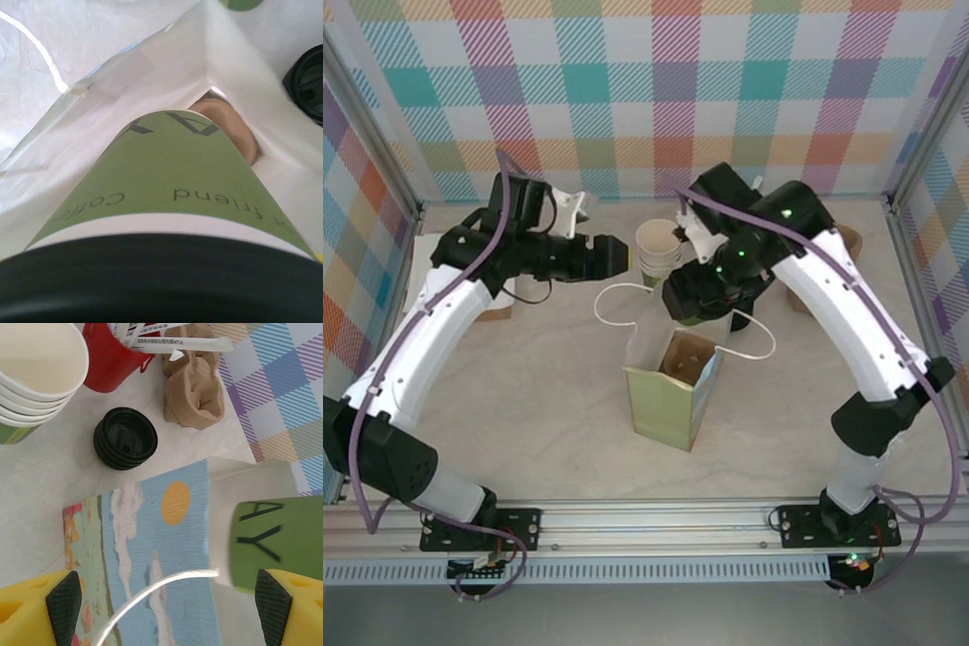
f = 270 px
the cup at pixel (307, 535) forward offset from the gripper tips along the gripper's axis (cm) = 5.7
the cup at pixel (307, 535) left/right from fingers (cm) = 8.1 to the right
